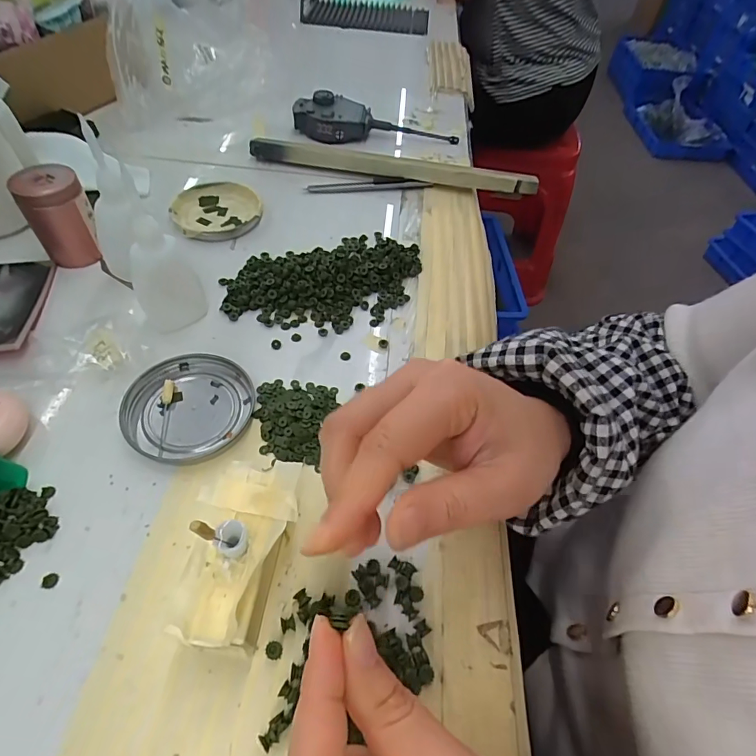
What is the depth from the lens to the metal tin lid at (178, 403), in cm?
29.2
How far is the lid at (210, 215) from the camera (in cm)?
42.2
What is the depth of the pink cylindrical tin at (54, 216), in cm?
35.3
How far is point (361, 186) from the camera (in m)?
0.461
